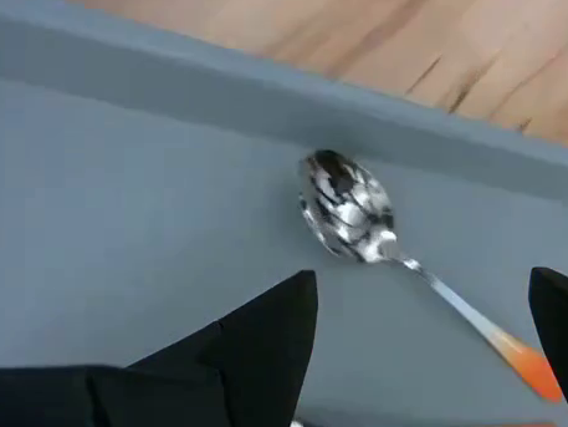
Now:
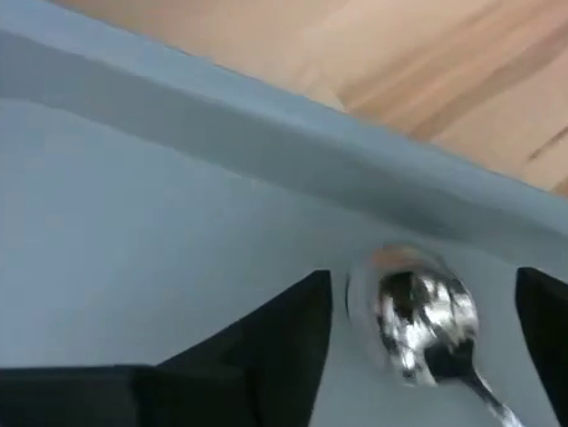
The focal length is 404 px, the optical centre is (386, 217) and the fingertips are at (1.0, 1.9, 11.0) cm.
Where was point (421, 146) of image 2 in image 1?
[332, 79]
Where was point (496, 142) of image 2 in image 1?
[380, 82]
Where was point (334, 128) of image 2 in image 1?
[268, 73]
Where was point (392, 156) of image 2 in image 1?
[313, 88]
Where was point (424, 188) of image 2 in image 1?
[340, 112]
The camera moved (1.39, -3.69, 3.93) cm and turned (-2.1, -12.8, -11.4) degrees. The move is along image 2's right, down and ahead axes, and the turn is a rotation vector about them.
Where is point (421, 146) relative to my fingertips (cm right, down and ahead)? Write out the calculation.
Same point in image 1: (332, 79)
Lens distortion: small
Without the rotation = (332, 79) rotated by (2.1, 12.8, 11.4) degrees = (452, 63)
Shift in y = 63 - 146 = -83 px
Pixels from centre = 63 - 217 = -154 px
Depth = (focal length · move down - pixels from centre · move ahead) / shift = (404 · (-3.69) - (-154) · 3.93) / (-83) = (-1490.76 - (-605.22)) / (-83) = -885.54 / (-83) = 10.7 cm
Right of the camera = (x - centre x) · depth / focal length = (421 - 386) · 10.7 / 404 = 0.9 cm
Down from the camera = (y - centre y) · depth / focal length = (146 - 217) · 10.7 / 404 = -1.9 cm
From the fingertips = (right, down, depth) - fingertips = (0.9, -1.9, 10.7) - (1.0, 1.9, 11.0) = (-0.1, -3.8, -0.3) cm
Between the fingers? no
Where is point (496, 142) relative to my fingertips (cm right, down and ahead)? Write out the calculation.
Same point in image 1: (380, 82)
Lens distortion: small
Without the rotation = (380, 82) rotated by (2.1, 12.8, 11.4) degrees = (501, 72)
Shift in y = 72 - 142 = -70 px
Pixels from centre = 72 - 217 = -145 px
Depth = (focal length · move down - pixels from centre · move ahead) / shift = (404 · (-3.69) - (-145) · 3.93) / (-70) = (-1490.76 - (-569.85)) / (-70) = -920.91 / (-70) = 13.2 cm
Right of the camera = (x - centre x) · depth / focal length = (496 - 386) · 13.2 / 404 = 3.6 cm
Down from the camera = (y - centre y) · depth / focal length = (142 - 217) · 13.2 / 404 = -2.5 cm
From the fingertips = (right, down, depth) - fingertips = (3.6, -2.5, 13.2) - (1.0, 1.9, 11.0) = (2.6, -4.4, 2.2) cm
Between the fingers? no
